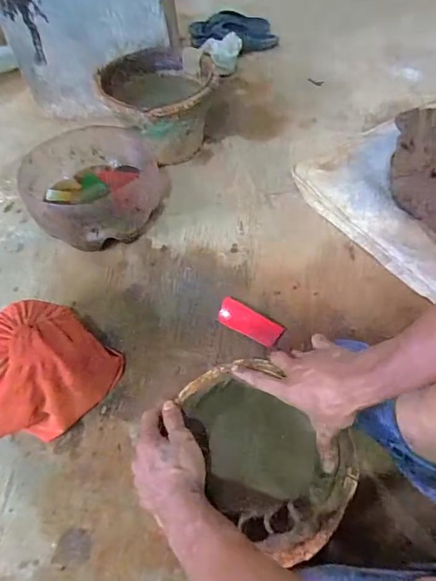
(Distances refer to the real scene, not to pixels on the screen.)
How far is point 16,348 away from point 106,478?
205 mm

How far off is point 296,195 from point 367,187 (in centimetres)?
14.1

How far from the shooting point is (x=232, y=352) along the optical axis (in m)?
0.620

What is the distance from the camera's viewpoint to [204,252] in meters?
0.748

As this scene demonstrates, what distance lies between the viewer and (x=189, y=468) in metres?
0.413

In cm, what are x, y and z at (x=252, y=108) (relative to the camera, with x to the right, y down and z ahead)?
(8.5, -45.5, 99.8)

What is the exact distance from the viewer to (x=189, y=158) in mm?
910

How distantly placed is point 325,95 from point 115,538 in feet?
3.512

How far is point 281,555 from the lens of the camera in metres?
0.421

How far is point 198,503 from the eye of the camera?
1.235 ft

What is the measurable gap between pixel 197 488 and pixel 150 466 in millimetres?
64

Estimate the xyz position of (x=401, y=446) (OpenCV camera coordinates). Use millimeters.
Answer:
(215, 183, 469)

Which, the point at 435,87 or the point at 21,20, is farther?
the point at 435,87

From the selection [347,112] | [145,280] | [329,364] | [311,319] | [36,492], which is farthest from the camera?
[347,112]

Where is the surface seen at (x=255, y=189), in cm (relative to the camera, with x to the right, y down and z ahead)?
(7.9, -21.2, 83.6)

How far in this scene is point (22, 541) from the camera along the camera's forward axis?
47.9 cm

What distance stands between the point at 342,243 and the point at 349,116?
0.412 meters

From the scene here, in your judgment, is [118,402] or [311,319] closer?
[118,402]

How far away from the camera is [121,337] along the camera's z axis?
64.8 centimetres

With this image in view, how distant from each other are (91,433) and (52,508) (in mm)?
97

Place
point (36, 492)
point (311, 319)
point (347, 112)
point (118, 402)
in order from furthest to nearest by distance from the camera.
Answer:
point (347, 112) > point (311, 319) > point (118, 402) > point (36, 492)

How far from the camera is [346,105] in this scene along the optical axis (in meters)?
1.019

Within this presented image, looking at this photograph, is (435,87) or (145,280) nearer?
(145,280)
